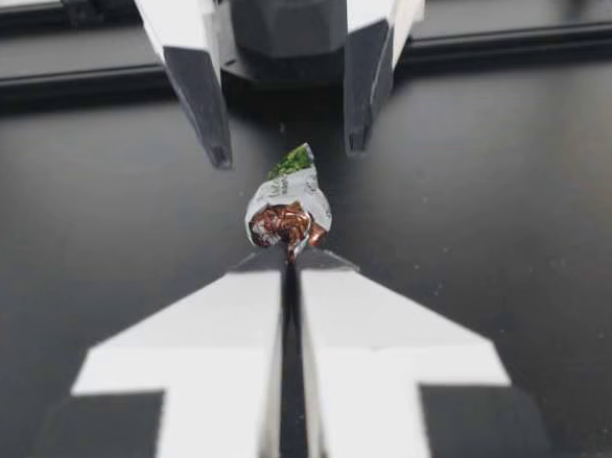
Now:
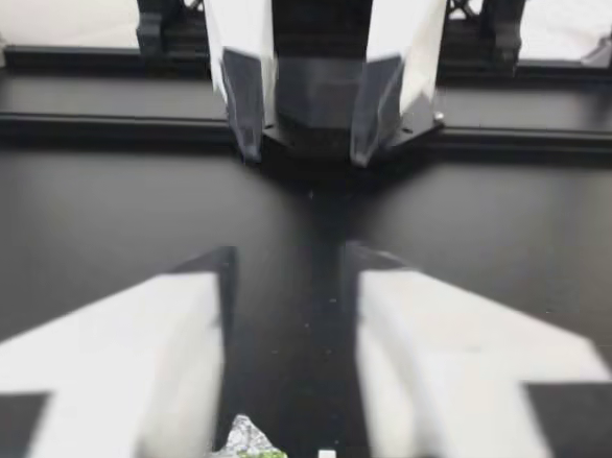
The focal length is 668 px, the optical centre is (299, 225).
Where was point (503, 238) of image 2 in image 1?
[483, 149]
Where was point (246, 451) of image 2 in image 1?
hidden
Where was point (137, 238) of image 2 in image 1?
[108, 196]
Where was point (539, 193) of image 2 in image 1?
[517, 97]
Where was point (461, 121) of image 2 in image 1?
[433, 30]
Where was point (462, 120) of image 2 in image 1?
[434, 29]
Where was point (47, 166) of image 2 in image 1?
[9, 133]
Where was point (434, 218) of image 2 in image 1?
[411, 137]
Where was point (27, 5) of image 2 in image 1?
out of view
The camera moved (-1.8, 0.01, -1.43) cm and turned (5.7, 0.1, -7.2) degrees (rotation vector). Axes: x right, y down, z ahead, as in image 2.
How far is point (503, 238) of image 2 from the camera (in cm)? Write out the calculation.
Match in image 1: (483, 149)
Lens distortion: small
Without the rotation = (483, 149) rotated by (-5.7, -0.1, 7.2) degrees = (485, 239)
Shift in x = 485 - 503 = -18 px
Pixels from centre = 485 - 299 = 186 px
Depth = (focal length * move right - pixels from centre * move ahead) / shift = (668 * (-1.8) - 186 * (-1.43)) / (-18) = (-1202.4 - (-265.98)) / (-18) = -936.42 / (-18) = 52.0 cm
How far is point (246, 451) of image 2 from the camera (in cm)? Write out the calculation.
Match in image 1: hidden, so can't triangulate
Depth ~ 35.7 cm
